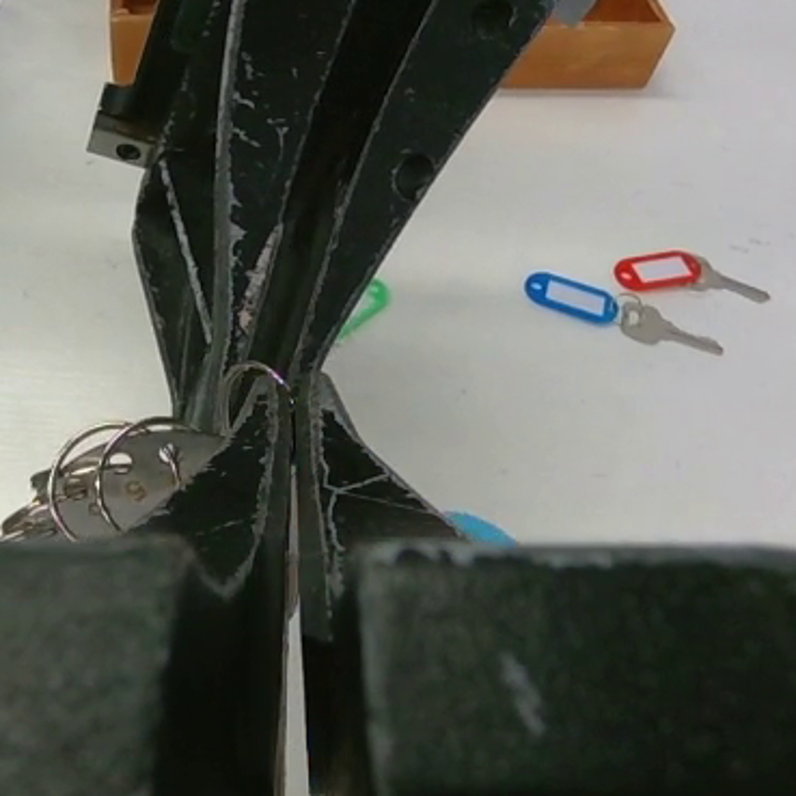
**Given the fingertips' 20 cm straight-line range, does the red-tagged key at column 656, row 270 lie out of range? True or false?**
True.

**gripper close to the blue-tagged key at column 589, row 303: should it move right or left to line up?**
Right.

**After the gripper moves 40 cm in its pointing direction, are the fingertips short of the point level with the blue-tagged key at column 589, row 303? True or false?**
False.

